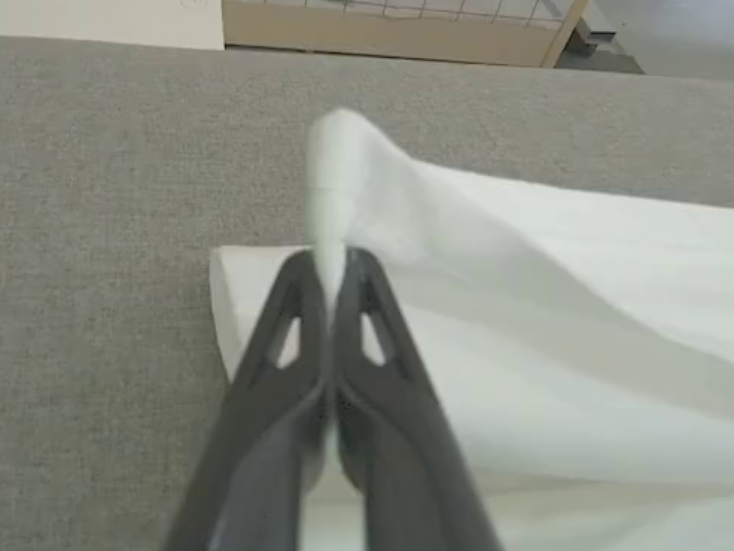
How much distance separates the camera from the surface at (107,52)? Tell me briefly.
Its depth is about 326 mm.

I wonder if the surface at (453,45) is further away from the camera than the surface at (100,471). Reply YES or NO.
YES

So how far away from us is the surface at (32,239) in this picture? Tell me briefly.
248 mm from the camera.

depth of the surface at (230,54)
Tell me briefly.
Around 342 mm.

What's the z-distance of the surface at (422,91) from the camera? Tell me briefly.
Around 347 mm.

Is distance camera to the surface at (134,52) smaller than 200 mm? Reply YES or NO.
NO

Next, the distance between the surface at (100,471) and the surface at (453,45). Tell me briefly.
Around 851 mm.

